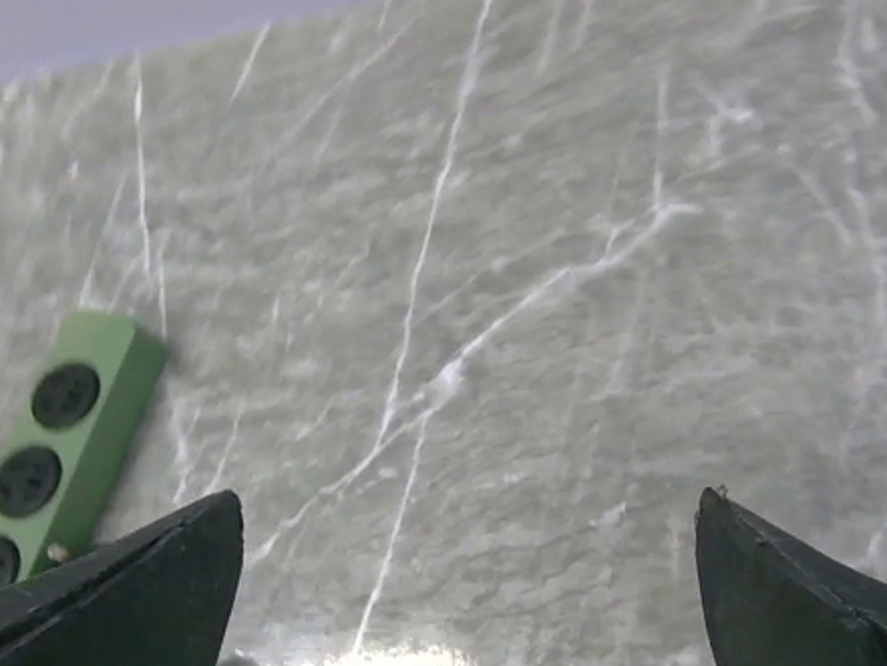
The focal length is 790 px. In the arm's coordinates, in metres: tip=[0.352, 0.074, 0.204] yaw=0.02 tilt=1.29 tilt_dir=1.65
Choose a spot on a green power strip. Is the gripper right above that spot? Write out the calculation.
Green power strip: at (45, 497)
Spot straight below the gripper: (578, 647)
Error right in the image ≈ -0.242 m
Error up in the image ≈ 0.067 m
Image right, in the arm's axes = (cos(yaw), sin(yaw)) = (cos(0.02), sin(0.02)) = (1.000, 0.020)
Image up, in the arm's axes = (-sin(yaw), cos(yaw)) = (-0.020, 1.000)
Move = error right · image right + error up · image up = -0.242 · (1.000, 0.020) + 0.067 · (-0.020, 1.000) = (-0.243, 0.062) m
New position = tip + move = (0.352, 0.074) + (-0.243, 0.062) = (0.109, 0.136) m
Length of the move = √((-0.243)² + 0.062²) = 0.251 m
Lined up (within 0.02 m)? 0.251 ≥ 0.02, so no
